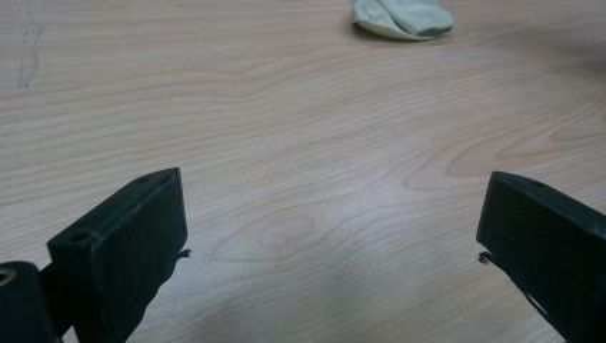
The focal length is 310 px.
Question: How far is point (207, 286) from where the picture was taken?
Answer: 11.6 cm

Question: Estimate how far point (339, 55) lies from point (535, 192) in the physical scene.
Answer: 18.8 cm

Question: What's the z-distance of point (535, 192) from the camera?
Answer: 7.5 cm

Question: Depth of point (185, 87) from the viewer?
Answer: 19.1 cm

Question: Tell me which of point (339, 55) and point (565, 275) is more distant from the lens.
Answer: point (339, 55)

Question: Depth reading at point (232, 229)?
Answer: 13.2 cm

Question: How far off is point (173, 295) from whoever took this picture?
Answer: 11.3 cm

